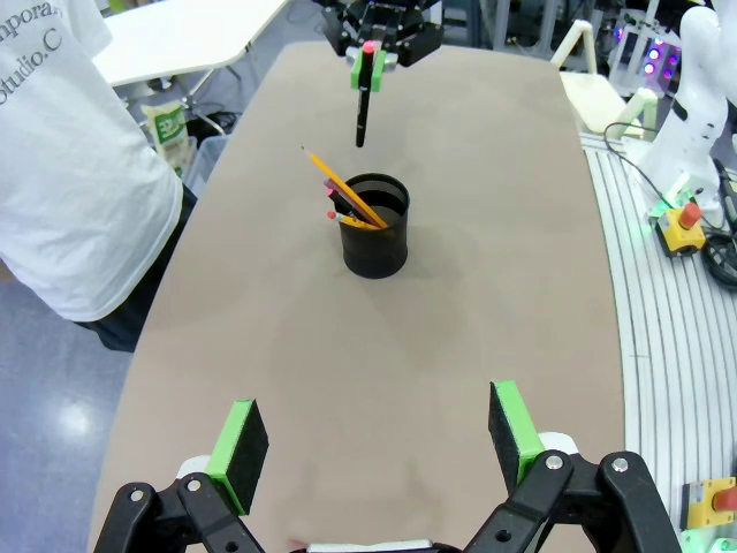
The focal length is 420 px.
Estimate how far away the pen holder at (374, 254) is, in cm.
50.5
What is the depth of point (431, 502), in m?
0.382
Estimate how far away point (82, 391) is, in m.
1.420
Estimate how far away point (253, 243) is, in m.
0.553
